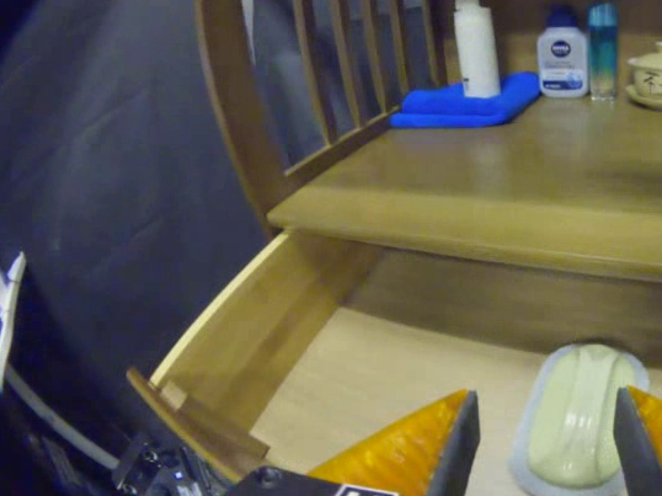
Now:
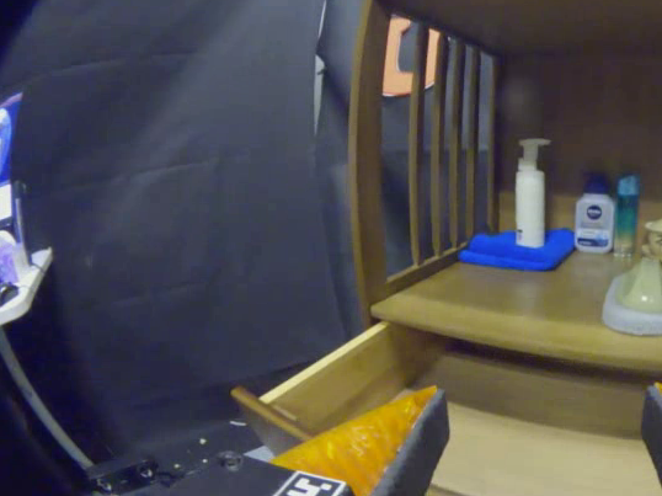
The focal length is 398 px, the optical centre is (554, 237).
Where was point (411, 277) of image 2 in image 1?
[321, 162]
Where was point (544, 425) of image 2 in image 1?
[507, 344]
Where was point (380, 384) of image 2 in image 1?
[301, 311]
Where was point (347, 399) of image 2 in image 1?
[262, 341]
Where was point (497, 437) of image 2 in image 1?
[447, 367]
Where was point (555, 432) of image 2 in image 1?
[522, 355]
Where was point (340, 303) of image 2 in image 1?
hidden
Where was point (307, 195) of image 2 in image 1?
hidden
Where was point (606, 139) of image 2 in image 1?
out of view
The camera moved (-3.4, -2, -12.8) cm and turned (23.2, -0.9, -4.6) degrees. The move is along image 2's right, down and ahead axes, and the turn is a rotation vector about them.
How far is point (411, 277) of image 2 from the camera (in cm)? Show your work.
Same point in image 1: (321, 162)
Lens distortion: too large to triangulate
Depth by eye ≈ 44.7 cm
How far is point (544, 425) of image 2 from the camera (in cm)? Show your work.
Same point in image 1: (507, 344)
Lens distortion: too large to triangulate
Depth by eye ≈ 36.3 cm
